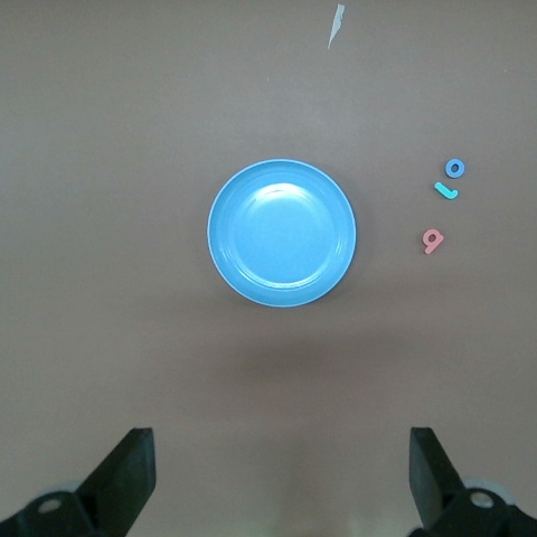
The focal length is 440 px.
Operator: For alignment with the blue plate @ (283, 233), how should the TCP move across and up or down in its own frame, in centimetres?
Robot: 2.8 centimetres to the left / 7.9 centimetres up
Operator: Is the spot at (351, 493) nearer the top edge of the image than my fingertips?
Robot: no
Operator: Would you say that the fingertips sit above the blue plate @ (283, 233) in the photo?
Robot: no
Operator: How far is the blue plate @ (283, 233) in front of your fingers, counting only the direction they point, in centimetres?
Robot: 44.2 centimetres
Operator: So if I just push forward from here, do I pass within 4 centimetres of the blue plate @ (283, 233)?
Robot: no
